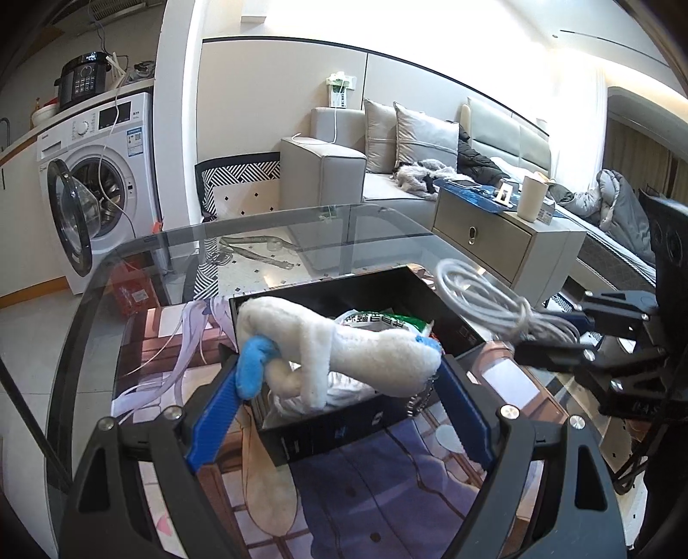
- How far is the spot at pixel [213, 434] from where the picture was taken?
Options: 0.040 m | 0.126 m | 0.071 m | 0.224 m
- 0.071 m
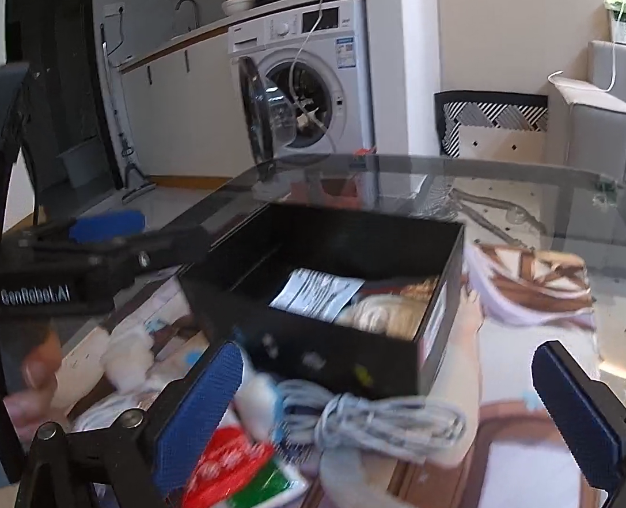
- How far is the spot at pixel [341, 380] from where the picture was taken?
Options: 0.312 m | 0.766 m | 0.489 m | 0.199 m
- 0.199 m
